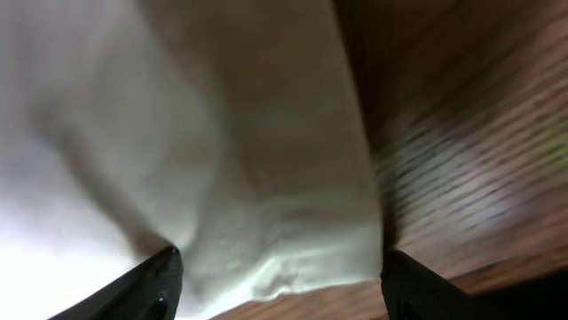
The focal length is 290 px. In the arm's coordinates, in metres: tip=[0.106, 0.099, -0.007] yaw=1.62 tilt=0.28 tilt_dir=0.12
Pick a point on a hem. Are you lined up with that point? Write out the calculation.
Hem: at (327, 272)
Going straight down, the gripper lands at: (280, 257)
Error right in the image ≈ 0.017 m
Error up in the image ≈ -0.008 m
Image right, in the arm's axes = (cos(yaw), sin(yaw)) = (cos(1.62), sin(1.62)) = (-0.049, 0.999)
Image up, in the arm's axes = (-sin(yaw), cos(yaw)) = (-0.999, -0.049)
Move = error right · image right + error up · image up = 0.017 · (-0.049, 0.999) + (-0.008) · (-0.999, -0.049) = (0.007, 0.017) m
Target = tip + move = (0.106, 0.099) + (0.007, 0.017) = (0.113, 0.116) m
Length of the move = √(0.007² + 0.017²) = 0.018 m
Lined up (within 0.02 m)? 0.018 < 0.02, so yes
